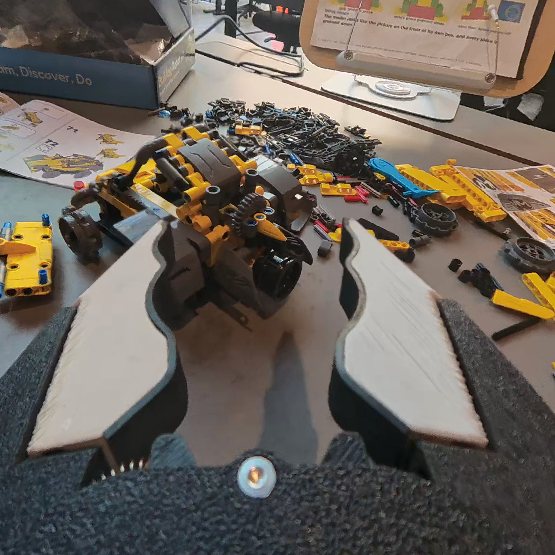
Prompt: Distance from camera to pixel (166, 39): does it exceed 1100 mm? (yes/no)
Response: no

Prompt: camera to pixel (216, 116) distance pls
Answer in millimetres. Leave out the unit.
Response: 441

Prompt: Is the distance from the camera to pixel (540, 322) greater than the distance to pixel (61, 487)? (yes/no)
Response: yes

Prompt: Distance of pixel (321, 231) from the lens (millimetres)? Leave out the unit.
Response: 299

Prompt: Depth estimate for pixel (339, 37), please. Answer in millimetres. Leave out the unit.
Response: 472

